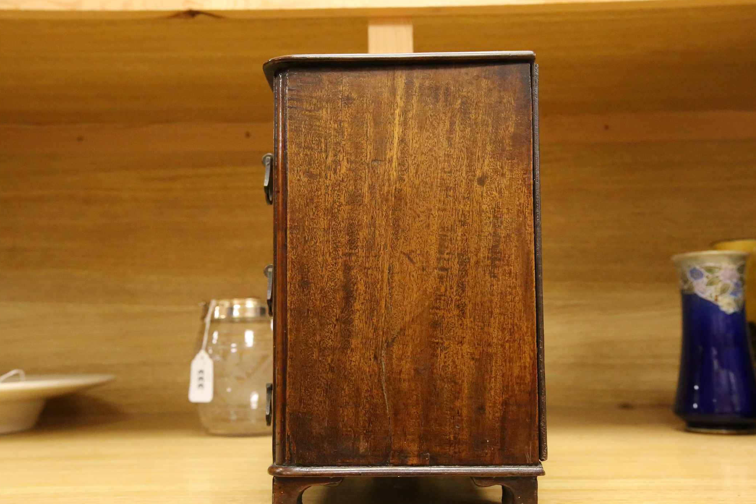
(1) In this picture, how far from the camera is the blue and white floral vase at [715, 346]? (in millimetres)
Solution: 710 mm
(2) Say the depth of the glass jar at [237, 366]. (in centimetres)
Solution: 75.1 cm
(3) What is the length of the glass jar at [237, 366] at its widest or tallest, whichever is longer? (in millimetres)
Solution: 134 mm
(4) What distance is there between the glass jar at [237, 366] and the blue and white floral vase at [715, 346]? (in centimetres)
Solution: 45.6 cm
